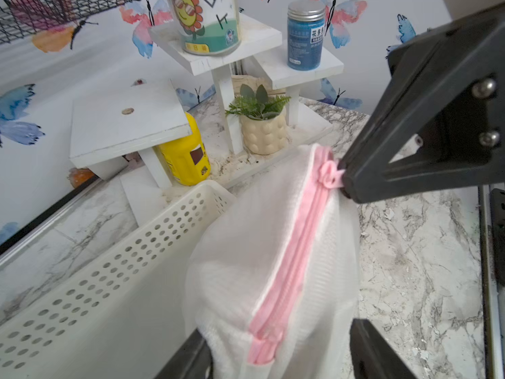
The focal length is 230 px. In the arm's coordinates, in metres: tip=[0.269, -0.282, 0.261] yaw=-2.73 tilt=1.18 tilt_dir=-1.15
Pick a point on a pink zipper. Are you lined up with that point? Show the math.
Pink zipper: pixel (294, 252)
Spot straight below the gripper: (285, 329)
Offset right in the image ≈ 0.004 m
Offset up in the image ≈ 0.018 m
Image right, in the arm's axes = (cos(yaw), sin(yaw)) = (cos(-2.73), sin(-2.73)) = (-0.916, -0.400)
Image up, in the arm's axes = (-sin(yaw), cos(yaw)) = (0.400, -0.916)
Move = offset right × image right + offset up × image up = 0.004 × (-0.916, -0.400) + 0.018 × (0.400, -0.916) = (0.004, -0.018) m
Target = tip + move = (0.269, -0.282) + (0.004, -0.018) = (0.273, -0.300) m
Distance to move = √(0.004² + (-0.018)²) = 0.018 m
Lined up (within 0.02 m)? 0.018 < 0.02, so yes
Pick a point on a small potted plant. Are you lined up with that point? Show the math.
Small potted plant: pixel (262, 129)
Spot straight below the gripper: (285, 329)
Offset right in the image ≈ -0.046 m
Offset up in the image ≈ 0.372 m
Image right, in the arm's axes = (cos(yaw), sin(yaw)) = (cos(-2.73), sin(-2.73)) = (-0.916, -0.400)
Image up, in the arm's axes = (-sin(yaw), cos(yaw)) = (0.400, -0.916)
Move = offset right × image right + offset up × image up = -0.046 × (-0.916, -0.400) + 0.372 × (0.400, -0.916) = (0.191, -0.322) m
Target = tip + move = (0.269, -0.282) + (0.191, -0.322) = (0.460, -0.604) m
Distance to move = √(0.191² + (-0.322)²) = 0.374 m
Lined up (within 0.02 m)? 0.374 ≥ 0.02, so no
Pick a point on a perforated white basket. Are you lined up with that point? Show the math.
Perforated white basket: pixel (97, 291)
Spot straight below the gripper: (285, 329)
Offset right in the image ≈ -0.254 m
Offset up in the image ≈ 0.088 m
Image right, in the arm's axes = (cos(yaw), sin(yaw)) = (cos(-2.73), sin(-2.73)) = (-0.916, -0.400)
Image up, in the arm's axes = (-sin(yaw), cos(yaw)) = (0.400, -0.916)
Move = offset right × image right + offset up × image up = -0.254 × (-0.916, -0.400) + 0.088 × (0.400, -0.916) = (0.268, 0.021) m
Target = tip + move = (0.269, -0.282) + (0.268, 0.021) = (0.537, -0.261) m
Distance to move = √(0.268² + 0.021²) = 0.269 m
Lined up (within 0.02 m)? 0.269 ≥ 0.02, so no
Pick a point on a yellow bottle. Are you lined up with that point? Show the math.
Yellow bottle: pixel (185, 157)
Spot straight below the gripper: (285, 329)
Offset right in the image ≈ -0.174 m
Offset up in the image ≈ 0.287 m
Image right, in the arm's axes = (cos(yaw), sin(yaw)) = (cos(-2.73), sin(-2.73)) = (-0.916, -0.400)
Image up, in the arm's axes = (-sin(yaw), cos(yaw)) = (0.400, -0.916)
Move = offset right × image right + offset up × image up = -0.174 × (-0.916, -0.400) + 0.287 × (0.400, -0.916) = (0.274, -0.193) m
Target = tip + move = (0.269, -0.282) + (0.274, -0.193) = (0.543, -0.475) m
Distance to move = √(0.274² + (-0.193)²) = 0.335 m
Lined up (within 0.02 m)? 0.335 ≥ 0.02, so no
